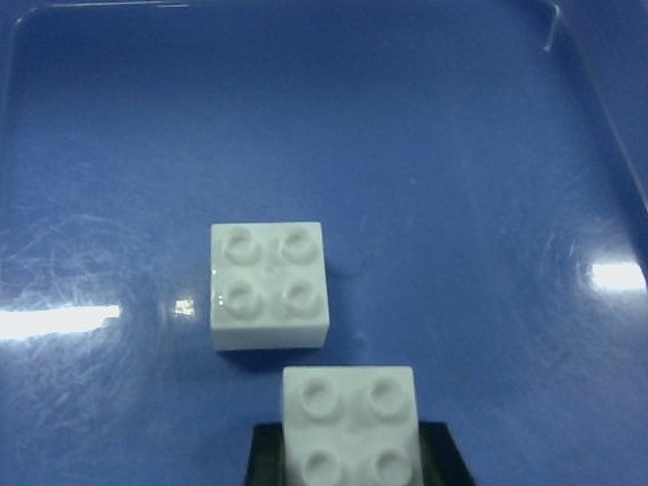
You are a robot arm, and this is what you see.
1. Guess how far point x=247, y=259 is from the lens.
A. 292 millimetres
B. 175 millimetres
B. 175 millimetres
2. How far are the shallow rectangular blue plastic tray @ x=504, y=143 and point x=332, y=359 from each other?
A. 103 millimetres
B. 164 millimetres
A. 103 millimetres
3. Need depth of the shallow rectangular blue plastic tray @ x=504, y=143 from the camera.
A. 229 millimetres
B. 25 millimetres
C. 109 millimetres
D. 52 millimetres
A. 229 millimetres
4. Which is at less depth: point x=118, y=114 or point x=332, y=359?
A. point x=332, y=359
B. point x=118, y=114
A. point x=332, y=359
5. Tell me the distance from the viewpoint to point x=465, y=2.
A. 72 millimetres
B. 261 millimetres
C. 38 millimetres
D. 137 millimetres
B. 261 millimetres
6. Checking: how far is point x=450, y=151 from my camera right now?
A. 225 millimetres
B. 115 millimetres
C. 59 millimetres
D. 30 millimetres
A. 225 millimetres
7. Measure the straight-line distance from point x=450, y=151 to point x=247, y=259.
A. 45 millimetres
B. 91 millimetres
C. 182 millimetres
D. 22 millimetres
B. 91 millimetres
